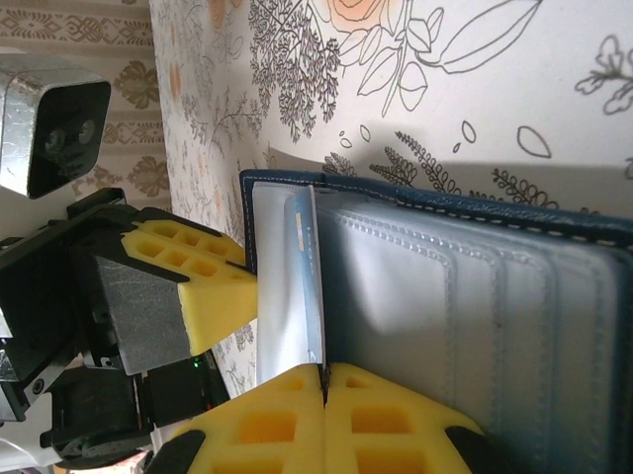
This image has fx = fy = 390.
From the viewpoint of this photo, pixel 202,211 is 0.346 meters away.
From the viewpoint of this photo, pixel 425,239 is 0.073 meters away.
From the viewpoint of this photo, pixel 171,116 is 0.439 meters away.
From the viewpoint of this photo, pixel 22,35 is 0.501 meters away.
